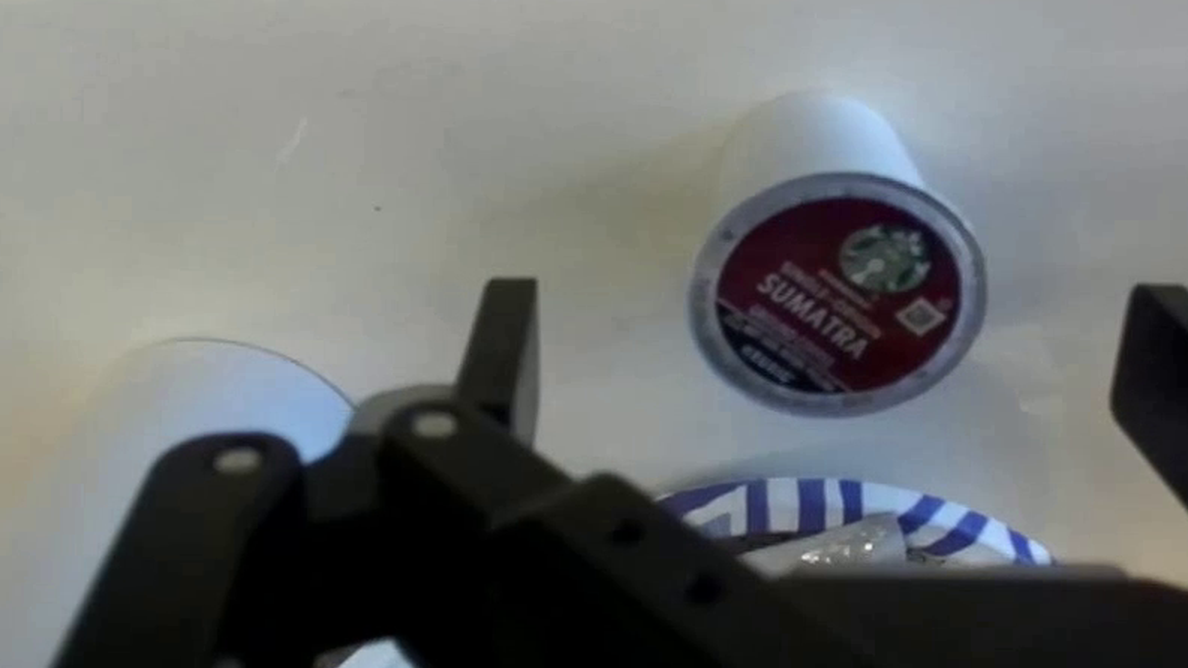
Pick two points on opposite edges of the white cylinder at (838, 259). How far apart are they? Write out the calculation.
Actual size ≈ 4.5 cm
Endpoints: (712, 228), (984, 296)
Size in the image = √((984 − 712)² + (296 − 228)²) = 280 px
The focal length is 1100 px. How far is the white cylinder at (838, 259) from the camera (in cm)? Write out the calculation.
Depth = focal length × actual size / size in the image = 1100 × 4.5 / 280 = 17.7 cm
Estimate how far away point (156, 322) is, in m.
0.25
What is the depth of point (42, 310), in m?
0.25
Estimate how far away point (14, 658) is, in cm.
17.2
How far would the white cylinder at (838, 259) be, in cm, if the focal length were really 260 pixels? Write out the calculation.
Depth = focal length × actual size / size in the image = 260 × 4.5 / 280 = 4.2 cm
